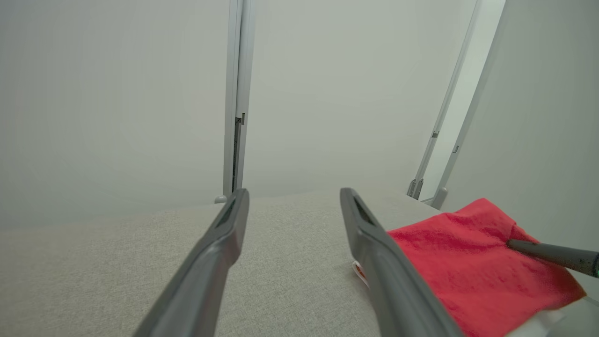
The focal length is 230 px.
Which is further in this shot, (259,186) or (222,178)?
(259,186)

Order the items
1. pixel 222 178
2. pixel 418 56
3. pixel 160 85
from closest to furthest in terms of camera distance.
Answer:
pixel 160 85 → pixel 222 178 → pixel 418 56

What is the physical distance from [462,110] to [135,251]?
1.305 metres

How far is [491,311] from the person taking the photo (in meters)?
0.234

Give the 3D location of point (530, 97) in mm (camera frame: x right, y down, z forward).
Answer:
(873, -306, 818)

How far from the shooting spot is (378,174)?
1081 millimetres

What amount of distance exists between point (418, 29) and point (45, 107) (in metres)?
1.146

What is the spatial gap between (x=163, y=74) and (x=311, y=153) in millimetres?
506

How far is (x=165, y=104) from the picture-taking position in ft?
1.812

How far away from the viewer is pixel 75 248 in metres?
0.273

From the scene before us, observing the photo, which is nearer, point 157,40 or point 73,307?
point 73,307

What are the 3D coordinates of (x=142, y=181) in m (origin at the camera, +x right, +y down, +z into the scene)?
(-0.406, 0.008, 0.588)

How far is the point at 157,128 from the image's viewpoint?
56.2cm

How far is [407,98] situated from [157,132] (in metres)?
0.947

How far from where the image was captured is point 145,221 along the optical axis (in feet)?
1.153

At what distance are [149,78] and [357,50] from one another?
632mm

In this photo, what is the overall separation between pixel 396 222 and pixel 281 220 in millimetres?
227

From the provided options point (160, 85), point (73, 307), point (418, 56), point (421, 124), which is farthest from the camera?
point (421, 124)

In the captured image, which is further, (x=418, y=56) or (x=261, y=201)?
(x=418, y=56)

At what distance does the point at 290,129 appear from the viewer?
76.4 cm

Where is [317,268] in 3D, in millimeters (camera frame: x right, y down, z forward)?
(24, 116, 296)

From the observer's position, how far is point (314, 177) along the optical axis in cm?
89.6

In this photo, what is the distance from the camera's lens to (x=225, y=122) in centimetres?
64.6
